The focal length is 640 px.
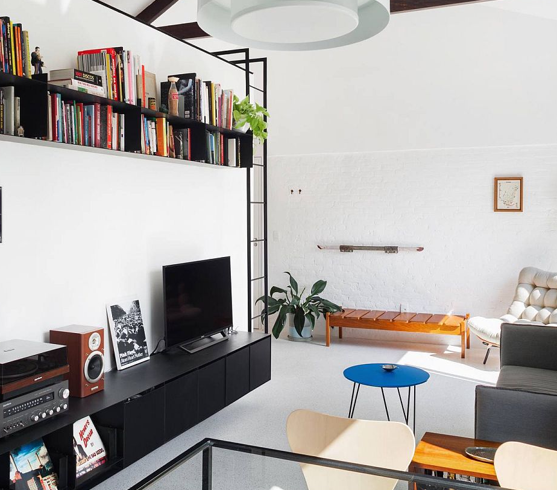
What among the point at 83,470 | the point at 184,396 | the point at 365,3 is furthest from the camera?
the point at 184,396

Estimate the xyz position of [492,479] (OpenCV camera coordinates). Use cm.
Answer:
(86, 94, 257)

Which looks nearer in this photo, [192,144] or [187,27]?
[192,144]

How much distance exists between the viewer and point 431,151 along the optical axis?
7451 mm

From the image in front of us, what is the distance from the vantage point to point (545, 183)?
23.0ft

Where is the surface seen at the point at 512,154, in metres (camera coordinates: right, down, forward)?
(2.56, -0.99, 7.13)

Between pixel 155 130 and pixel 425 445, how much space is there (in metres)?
2.53

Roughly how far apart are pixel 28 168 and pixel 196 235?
1.82 meters

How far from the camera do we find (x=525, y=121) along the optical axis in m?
7.07

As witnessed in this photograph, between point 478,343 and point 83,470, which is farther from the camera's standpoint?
point 478,343

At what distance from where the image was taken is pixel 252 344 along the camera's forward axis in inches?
191

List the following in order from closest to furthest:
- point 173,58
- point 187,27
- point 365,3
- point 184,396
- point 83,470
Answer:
1. point 365,3
2. point 83,470
3. point 184,396
4. point 173,58
5. point 187,27

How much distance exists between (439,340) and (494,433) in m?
4.58

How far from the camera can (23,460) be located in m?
2.88

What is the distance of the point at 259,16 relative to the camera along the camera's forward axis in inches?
85.0

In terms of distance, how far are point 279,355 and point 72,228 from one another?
3521 mm

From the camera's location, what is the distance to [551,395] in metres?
2.80

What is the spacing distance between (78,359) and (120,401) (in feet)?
1.10

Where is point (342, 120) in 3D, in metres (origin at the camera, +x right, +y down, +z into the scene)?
(0.77, -1.51, 7.87)

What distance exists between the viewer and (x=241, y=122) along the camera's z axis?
514 centimetres

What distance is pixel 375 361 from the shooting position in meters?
6.57

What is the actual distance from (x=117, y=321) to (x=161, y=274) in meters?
0.60

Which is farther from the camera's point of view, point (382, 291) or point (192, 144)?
point (382, 291)
